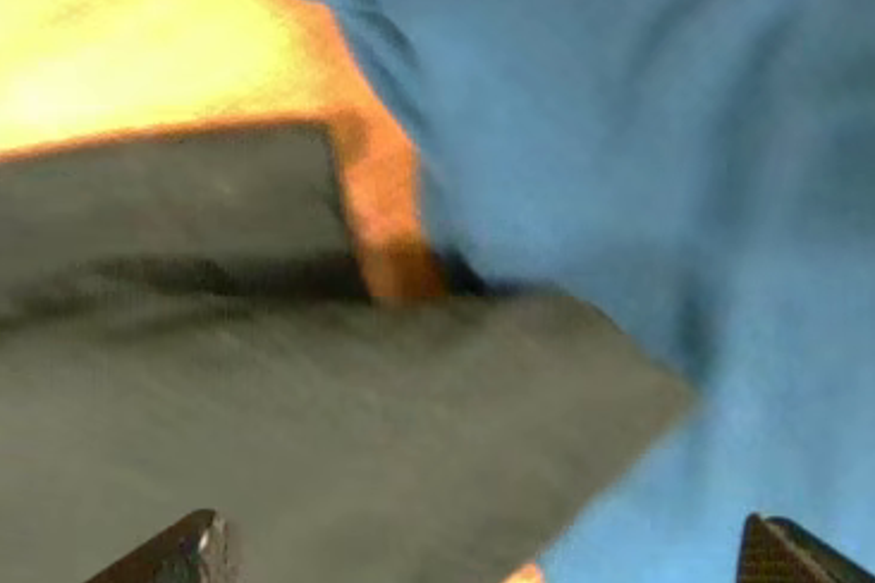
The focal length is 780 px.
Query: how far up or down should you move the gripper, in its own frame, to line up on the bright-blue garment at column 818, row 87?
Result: Up by 0.006 m
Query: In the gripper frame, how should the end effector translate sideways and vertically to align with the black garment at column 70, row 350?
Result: Left by 0.150 m, down by 0.070 m
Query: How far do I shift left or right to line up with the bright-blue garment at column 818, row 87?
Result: Right by 0.133 m
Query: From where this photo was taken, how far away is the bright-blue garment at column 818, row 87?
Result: ~0.316 m
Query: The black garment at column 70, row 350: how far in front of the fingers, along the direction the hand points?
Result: ~0.163 m
